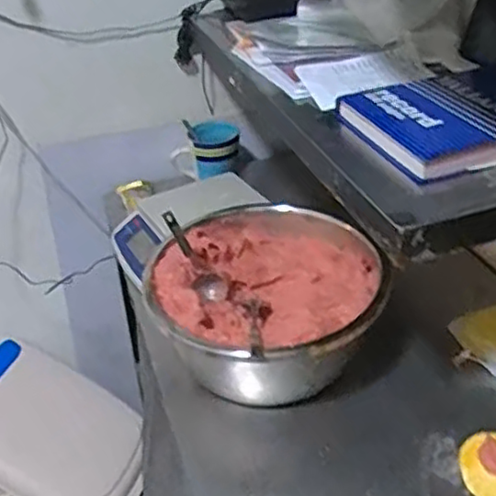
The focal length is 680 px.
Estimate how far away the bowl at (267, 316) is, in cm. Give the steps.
Opposite edges: (143, 296), (389, 296)
Physical size ~ 30.8 cm
Size in the image = 389 - 143 = 246 px
Depth = focal length * physical size / size in the image = 680 * 30.8 / 246 = 85.1 cm
